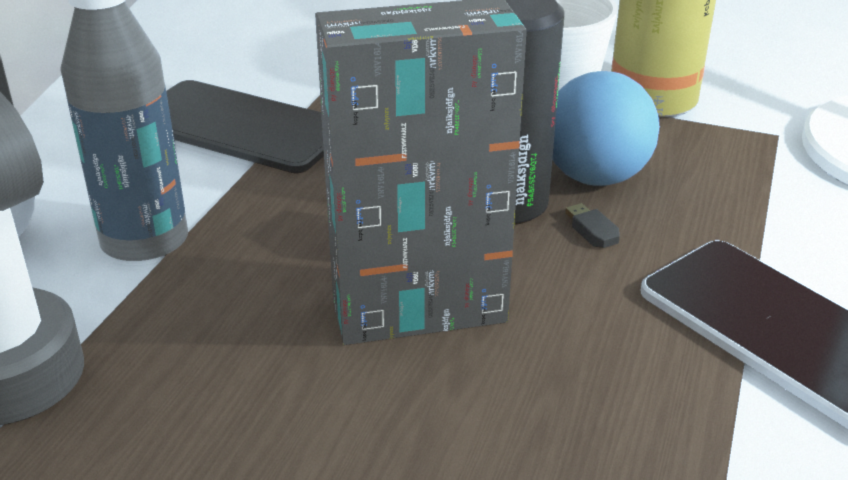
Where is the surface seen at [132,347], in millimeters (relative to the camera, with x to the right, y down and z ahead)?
(-153, 56, 537)

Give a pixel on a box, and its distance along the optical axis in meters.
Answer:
(420, 163), 0.484 meters

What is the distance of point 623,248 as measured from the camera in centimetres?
61.1

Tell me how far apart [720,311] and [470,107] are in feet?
0.611

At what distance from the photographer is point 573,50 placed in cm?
67.7

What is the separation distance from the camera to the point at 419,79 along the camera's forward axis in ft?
1.505

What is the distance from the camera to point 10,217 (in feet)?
1.522

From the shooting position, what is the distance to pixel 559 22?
0.563m

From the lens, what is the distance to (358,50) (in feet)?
1.458

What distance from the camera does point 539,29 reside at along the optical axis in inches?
21.83

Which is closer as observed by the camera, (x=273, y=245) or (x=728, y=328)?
(x=728, y=328)

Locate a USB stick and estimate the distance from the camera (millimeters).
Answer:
(593,226), 614 millimeters

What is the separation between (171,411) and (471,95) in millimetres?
210

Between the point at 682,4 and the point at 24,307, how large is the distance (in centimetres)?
45.7

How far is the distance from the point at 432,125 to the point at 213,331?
0.172 m

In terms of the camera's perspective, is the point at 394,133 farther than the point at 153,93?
No

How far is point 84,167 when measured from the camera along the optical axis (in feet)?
1.883

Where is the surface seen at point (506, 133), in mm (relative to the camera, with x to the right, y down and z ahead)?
(39, -50, 485)

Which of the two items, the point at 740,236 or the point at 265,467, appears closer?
the point at 265,467
